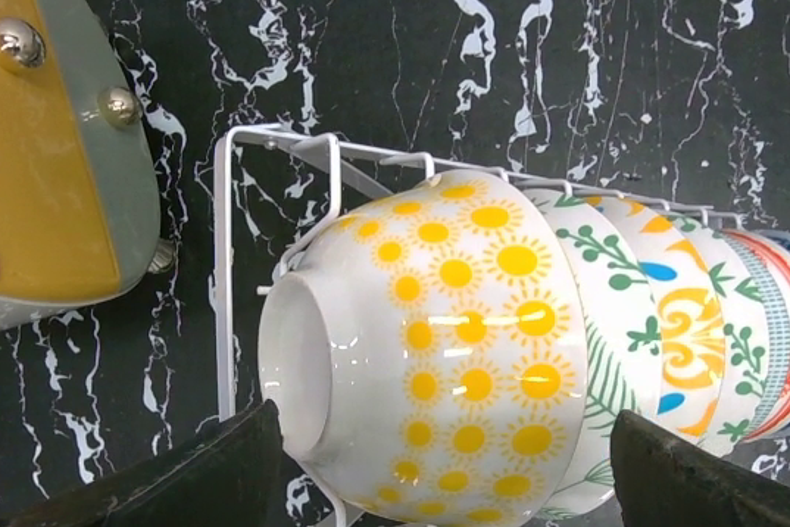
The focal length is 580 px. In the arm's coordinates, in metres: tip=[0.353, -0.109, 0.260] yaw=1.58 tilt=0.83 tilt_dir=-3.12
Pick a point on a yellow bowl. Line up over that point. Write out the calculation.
Yellow bowl: pixel (461, 354)
Spot straight below the gripper: (442, 415)
Offset right in the picture ≈ 0.005 m
Offset up in the picture ≈ 0.017 m
Picture right, in the arm's axes = (cos(yaw), sin(yaw)) = (cos(1.58), sin(1.58)) = (-0.009, 1.000)
Picture up, in the arm's axes = (-sin(yaw), cos(yaw)) = (-1.000, -0.009)
Move = offset right * picture right + offset up * picture up = 0.005 * (-0.009, 1.000) + 0.017 * (-1.000, -0.009) = (-0.017, 0.005) m
Target = tip + move = (0.353, -0.109) + (-0.017, 0.005) = (0.336, -0.104) m
Distance to move = sqrt((-0.017)^2 + 0.005^2) = 0.018 m
Lined up already (within 0.02 m)? 0.018 < 0.02, so yes
